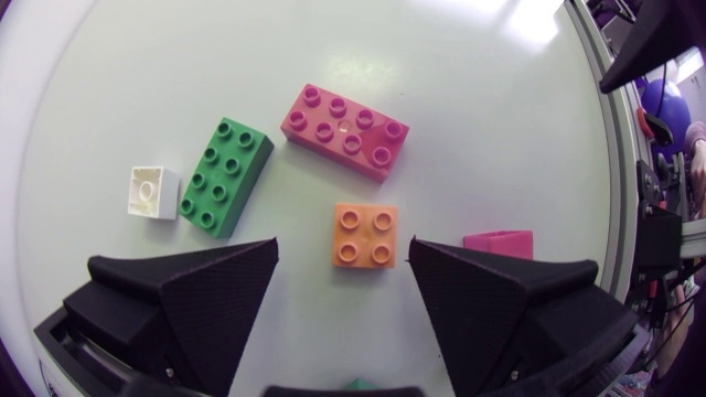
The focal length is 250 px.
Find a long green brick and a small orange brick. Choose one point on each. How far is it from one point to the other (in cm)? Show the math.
Long green brick: pixel (226, 175), depth ≈ 12.5 cm
Small orange brick: pixel (364, 234), depth ≈ 11.8 cm
Offset across the image ≈ 7.8 cm
Depth offset = 12.5 - 11.8 = 0.7 cm
Straight-line distance = √(offset across the image² + depth offset²) = √(7.8² + 0.7²) = 7.8 cm
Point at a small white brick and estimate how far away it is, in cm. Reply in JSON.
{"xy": [148, 190], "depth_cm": 12.3}
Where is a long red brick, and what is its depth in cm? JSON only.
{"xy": [344, 131], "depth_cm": 12.9}
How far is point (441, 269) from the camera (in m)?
0.075
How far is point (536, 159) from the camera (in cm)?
14.4
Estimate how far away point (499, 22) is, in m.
0.169
